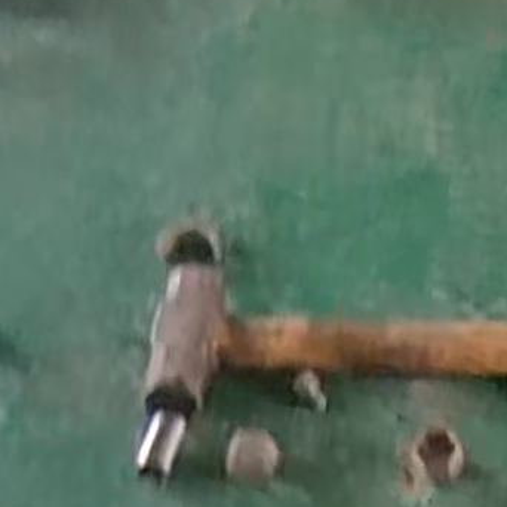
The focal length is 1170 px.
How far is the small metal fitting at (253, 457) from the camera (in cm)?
64.8
